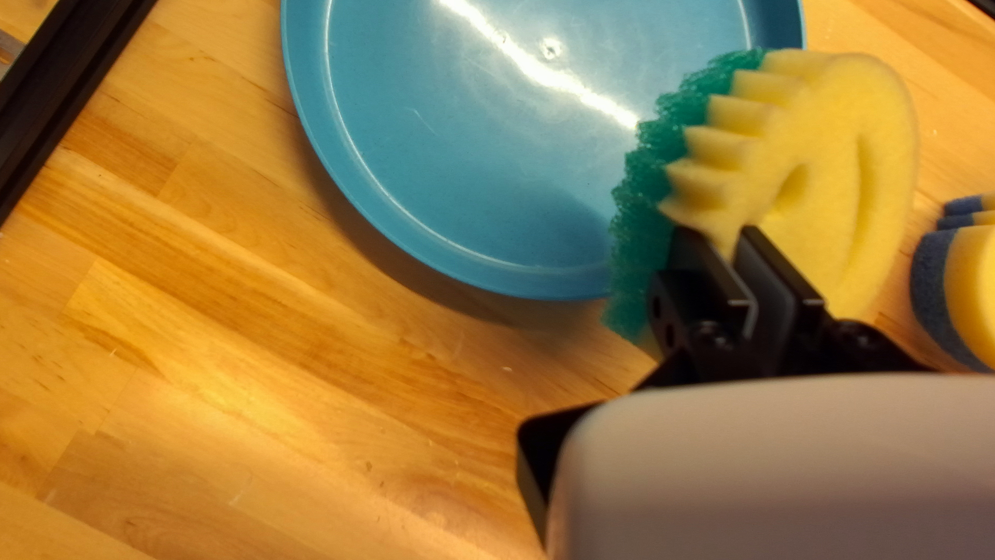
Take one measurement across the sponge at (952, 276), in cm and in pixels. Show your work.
Physical span ≈ 6.9 cm
Edge pixels: (952, 229), (952, 356)
Span in pixels = 356 - 229 = 127 px
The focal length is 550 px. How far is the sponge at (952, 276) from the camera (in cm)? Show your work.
Depth = focal length × physical span / span in pixels = 550 × 6.9 / 127 = 29.9 cm
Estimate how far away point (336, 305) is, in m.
0.264
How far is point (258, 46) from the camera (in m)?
0.262
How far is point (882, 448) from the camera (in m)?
0.069
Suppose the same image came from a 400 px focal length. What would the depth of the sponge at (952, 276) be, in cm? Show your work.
Depth = focal length × physical span / span in pixels = 400 × 6.9 / 127 = 21.7 cm
